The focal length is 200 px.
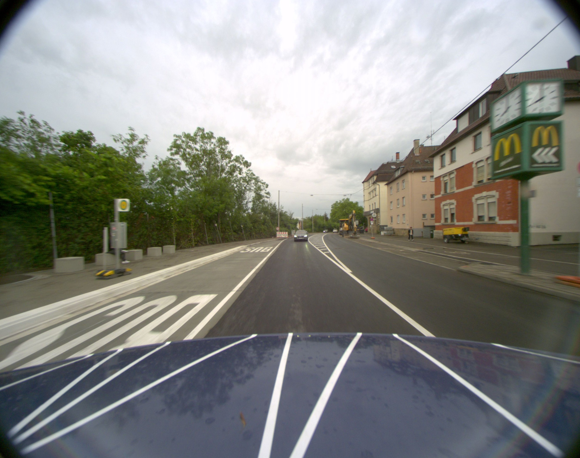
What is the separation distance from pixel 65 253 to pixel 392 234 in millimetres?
38889

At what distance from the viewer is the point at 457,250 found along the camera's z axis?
13637 millimetres

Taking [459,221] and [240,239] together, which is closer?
[459,221]

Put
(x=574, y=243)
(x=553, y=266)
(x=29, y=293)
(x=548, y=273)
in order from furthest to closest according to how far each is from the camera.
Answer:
(x=574, y=243), (x=553, y=266), (x=548, y=273), (x=29, y=293)

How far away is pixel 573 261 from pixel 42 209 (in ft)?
72.5

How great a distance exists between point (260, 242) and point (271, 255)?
1203 cm

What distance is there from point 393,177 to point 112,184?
40.8m

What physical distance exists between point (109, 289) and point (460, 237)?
2250 centimetres

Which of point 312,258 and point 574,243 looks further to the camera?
point 574,243

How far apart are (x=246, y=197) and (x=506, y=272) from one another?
3596 cm

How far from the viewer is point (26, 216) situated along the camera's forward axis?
7682 mm

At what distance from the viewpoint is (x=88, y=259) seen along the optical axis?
9.62m

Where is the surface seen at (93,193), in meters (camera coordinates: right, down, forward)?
(-9.69, -1.85, 9.99)

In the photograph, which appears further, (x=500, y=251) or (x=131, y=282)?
(x=500, y=251)

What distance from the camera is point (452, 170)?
20617mm

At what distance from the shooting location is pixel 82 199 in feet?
33.8

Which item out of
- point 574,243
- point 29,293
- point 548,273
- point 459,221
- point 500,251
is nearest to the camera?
point 29,293

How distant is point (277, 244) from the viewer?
2250 cm

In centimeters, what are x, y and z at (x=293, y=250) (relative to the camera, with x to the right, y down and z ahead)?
(20, 152, 1636)

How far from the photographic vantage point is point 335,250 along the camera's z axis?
47.9 ft

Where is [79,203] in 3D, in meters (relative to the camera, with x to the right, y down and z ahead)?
(-10.42, -1.37, 10.04)

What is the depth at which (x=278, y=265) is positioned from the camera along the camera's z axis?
31.3 ft

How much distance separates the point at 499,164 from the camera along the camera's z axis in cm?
609
